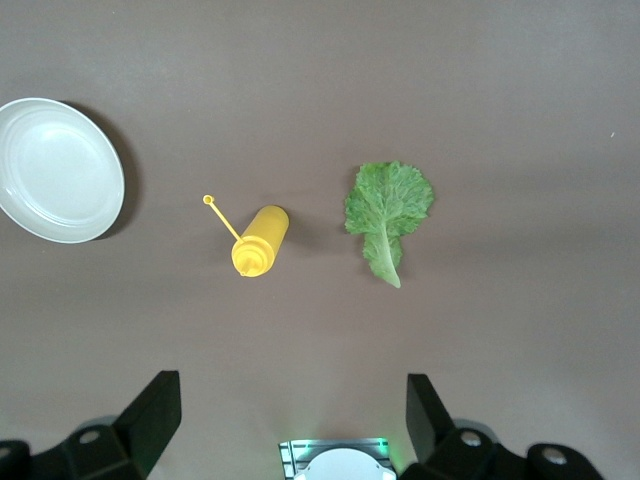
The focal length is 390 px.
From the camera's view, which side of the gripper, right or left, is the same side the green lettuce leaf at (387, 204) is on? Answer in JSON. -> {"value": "right"}
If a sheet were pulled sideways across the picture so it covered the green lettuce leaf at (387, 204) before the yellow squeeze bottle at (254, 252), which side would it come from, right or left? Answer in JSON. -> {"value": "right"}
